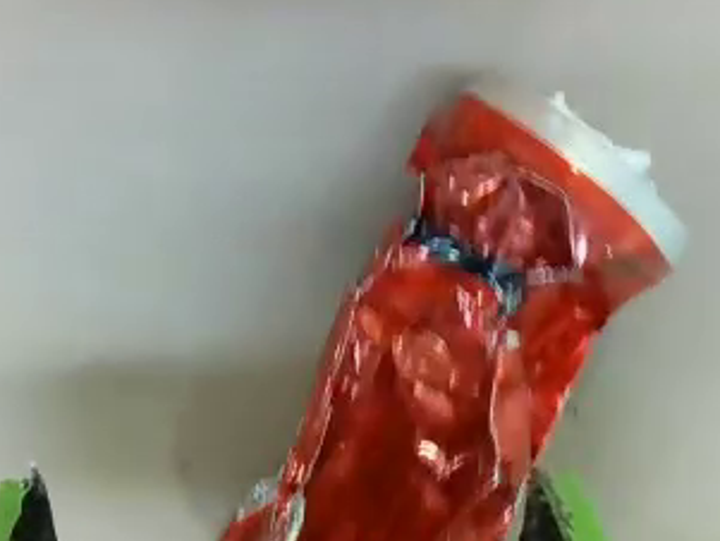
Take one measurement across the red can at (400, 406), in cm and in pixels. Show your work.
Real span ≈ 4.1 cm
Endpoints: (322, 362), (524, 476)
Apparent span = √((524 − 322)² + (476 − 362)²) = 232 px
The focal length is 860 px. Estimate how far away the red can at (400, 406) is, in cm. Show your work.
Distance from the camera = focal length × real span / apparent span = 860 × 4.1 / 232 = 15.2 cm
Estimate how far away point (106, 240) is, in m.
0.186
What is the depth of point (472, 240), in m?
0.141
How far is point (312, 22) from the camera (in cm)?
17.2
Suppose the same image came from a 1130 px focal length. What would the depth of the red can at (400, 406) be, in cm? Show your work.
Distance from the camera = focal length × real span / apparent span = 1130 × 4.1 / 232 = 20.0 cm
